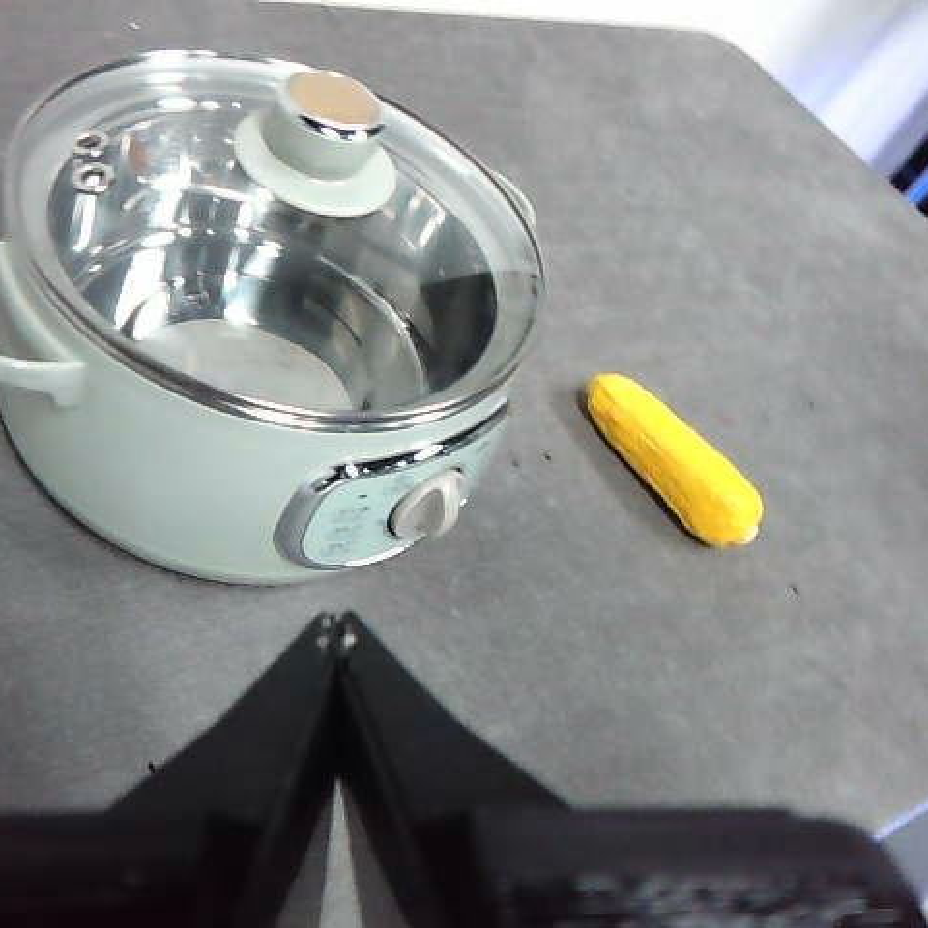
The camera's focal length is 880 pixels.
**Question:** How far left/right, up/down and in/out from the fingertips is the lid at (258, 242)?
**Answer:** left: 1.7 inches, up: 0.7 inches, forward: 14.9 inches

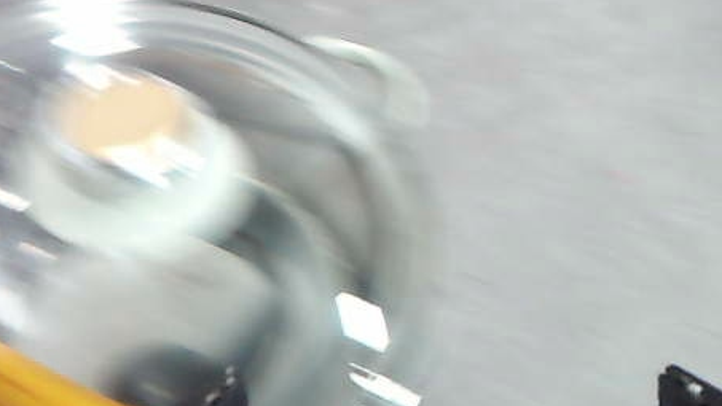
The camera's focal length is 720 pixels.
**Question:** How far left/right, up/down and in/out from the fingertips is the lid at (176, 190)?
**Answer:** left: 3.9 inches, up: 0.1 inches, forward: 5.2 inches

